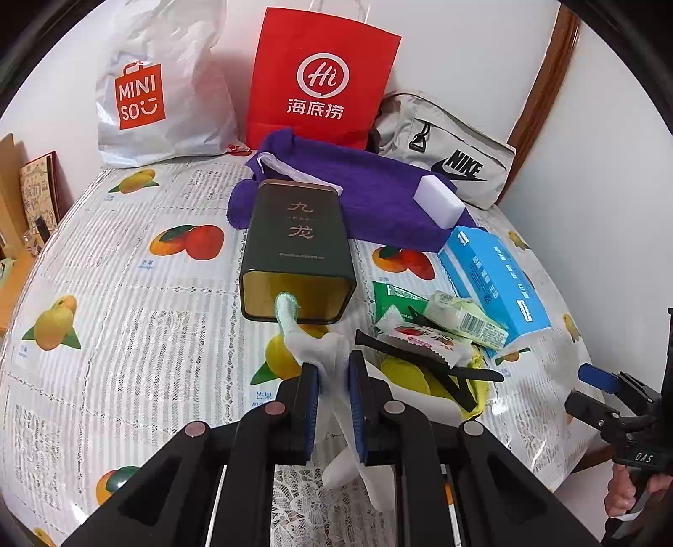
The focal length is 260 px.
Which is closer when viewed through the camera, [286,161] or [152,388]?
[152,388]

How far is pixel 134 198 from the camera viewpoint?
255mm

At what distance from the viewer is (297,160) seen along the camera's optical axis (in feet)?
1.277

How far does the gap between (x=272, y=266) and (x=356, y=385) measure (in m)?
0.098

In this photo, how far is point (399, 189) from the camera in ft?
1.356

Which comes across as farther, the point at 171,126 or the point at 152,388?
the point at 171,126

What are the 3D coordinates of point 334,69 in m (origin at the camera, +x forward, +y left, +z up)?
(0.303, -0.003, 0.361)

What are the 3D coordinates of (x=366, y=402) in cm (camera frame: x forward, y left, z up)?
(8.0, -1.1, -3.7)

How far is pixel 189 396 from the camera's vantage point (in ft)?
0.495

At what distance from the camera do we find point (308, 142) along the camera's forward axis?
1.261ft

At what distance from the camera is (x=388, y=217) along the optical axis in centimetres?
28.4

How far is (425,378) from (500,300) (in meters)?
0.125

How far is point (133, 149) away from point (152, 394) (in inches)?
14.57

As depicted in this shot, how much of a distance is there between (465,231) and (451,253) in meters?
0.034

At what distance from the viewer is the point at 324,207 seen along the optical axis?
216 mm

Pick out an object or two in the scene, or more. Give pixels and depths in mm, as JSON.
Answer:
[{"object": "white glove", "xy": [332, 349], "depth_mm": 123}, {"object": "purple towel", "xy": [365, 198], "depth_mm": 362}]

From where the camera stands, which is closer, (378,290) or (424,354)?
(424,354)

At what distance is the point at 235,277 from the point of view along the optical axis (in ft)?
0.739
